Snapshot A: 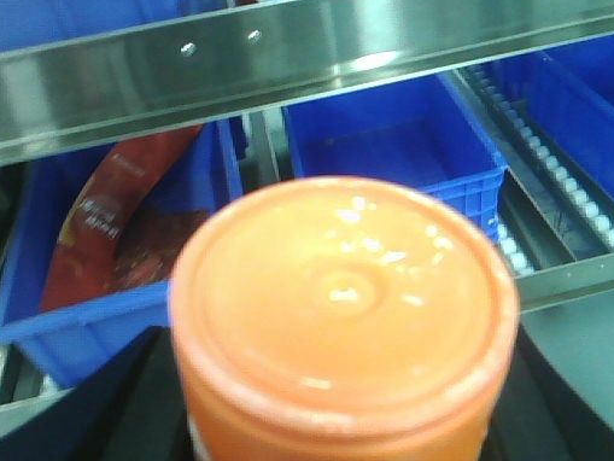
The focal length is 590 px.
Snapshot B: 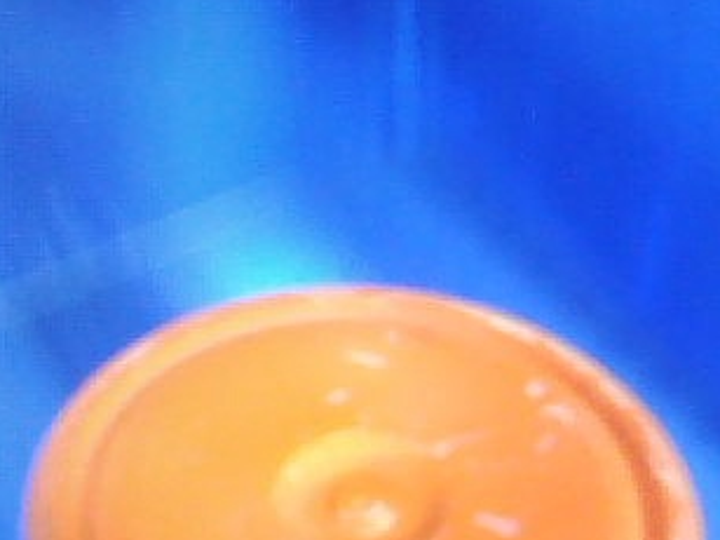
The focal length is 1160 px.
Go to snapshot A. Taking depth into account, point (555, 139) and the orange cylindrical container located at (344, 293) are 1092 mm apart.
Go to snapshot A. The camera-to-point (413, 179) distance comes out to 1308 mm.
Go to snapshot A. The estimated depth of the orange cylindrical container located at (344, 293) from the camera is 88 mm.
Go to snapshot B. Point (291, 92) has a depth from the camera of 427 mm.
